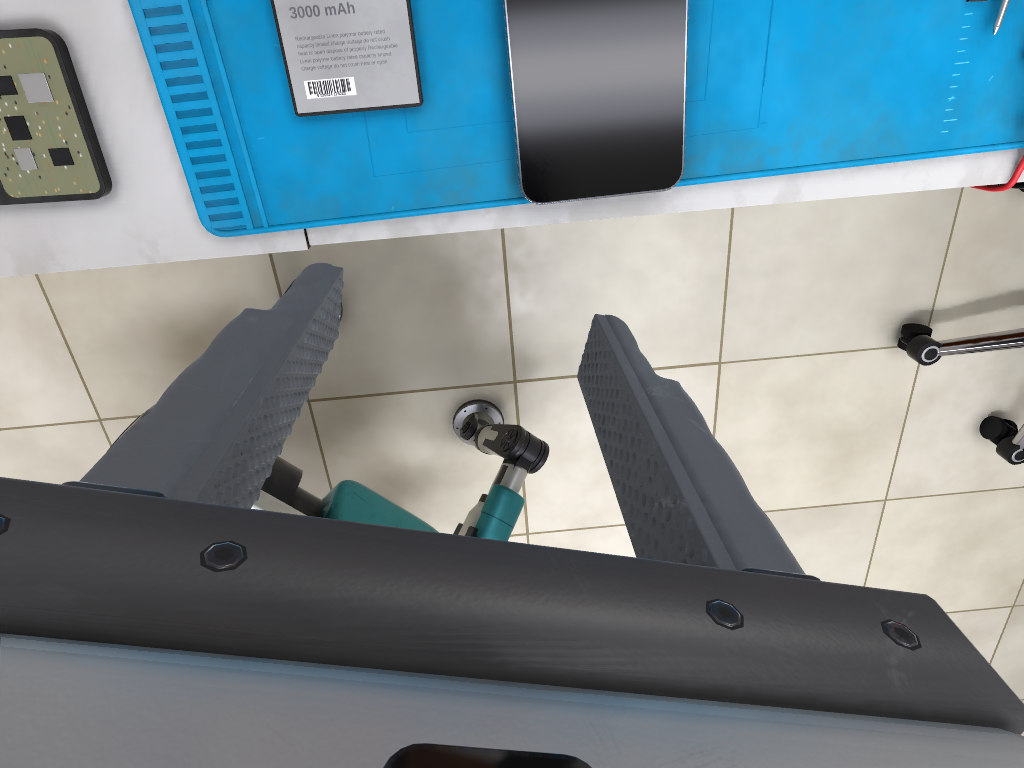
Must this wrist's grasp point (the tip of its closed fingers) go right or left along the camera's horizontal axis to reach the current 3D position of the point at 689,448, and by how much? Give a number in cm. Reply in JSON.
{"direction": "right", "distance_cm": 5.3}

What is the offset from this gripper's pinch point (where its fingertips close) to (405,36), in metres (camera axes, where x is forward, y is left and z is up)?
(0.056, 0.029, 0.125)

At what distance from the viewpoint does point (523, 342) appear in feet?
3.897

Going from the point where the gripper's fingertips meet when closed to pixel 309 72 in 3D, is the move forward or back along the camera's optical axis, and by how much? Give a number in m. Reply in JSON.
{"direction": "forward", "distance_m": 0.060}

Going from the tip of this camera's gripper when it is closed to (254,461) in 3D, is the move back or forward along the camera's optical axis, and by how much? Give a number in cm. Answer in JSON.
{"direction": "back", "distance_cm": 8.7}

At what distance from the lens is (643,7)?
0.844 ft

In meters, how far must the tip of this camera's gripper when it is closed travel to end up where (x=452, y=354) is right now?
0.990

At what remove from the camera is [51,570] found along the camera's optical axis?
0.062 metres

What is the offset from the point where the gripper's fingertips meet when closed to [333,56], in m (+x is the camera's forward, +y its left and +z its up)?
(0.058, 0.060, 0.118)

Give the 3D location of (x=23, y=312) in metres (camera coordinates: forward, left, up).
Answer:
(1.111, 0.861, 0.126)

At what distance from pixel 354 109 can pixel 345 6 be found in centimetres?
3.9

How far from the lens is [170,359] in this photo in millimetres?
1167

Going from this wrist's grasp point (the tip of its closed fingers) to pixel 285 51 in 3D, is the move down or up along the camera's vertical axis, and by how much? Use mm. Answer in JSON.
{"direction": "up", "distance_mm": 119}

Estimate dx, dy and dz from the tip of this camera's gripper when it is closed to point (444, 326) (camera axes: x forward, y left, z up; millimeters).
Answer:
(958, 110, 87)

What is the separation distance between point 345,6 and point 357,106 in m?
0.037

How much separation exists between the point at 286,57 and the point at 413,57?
0.174 ft

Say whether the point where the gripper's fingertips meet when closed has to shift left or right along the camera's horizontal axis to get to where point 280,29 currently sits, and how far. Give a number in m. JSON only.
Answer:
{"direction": "left", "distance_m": 0.080}

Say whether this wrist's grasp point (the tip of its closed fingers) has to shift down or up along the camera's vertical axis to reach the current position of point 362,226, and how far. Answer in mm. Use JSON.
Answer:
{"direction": "up", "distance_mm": 57}

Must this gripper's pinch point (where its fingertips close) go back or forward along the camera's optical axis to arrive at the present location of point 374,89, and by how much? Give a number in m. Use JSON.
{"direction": "forward", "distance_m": 0.065}

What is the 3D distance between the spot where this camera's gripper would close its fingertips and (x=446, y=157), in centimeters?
11.9
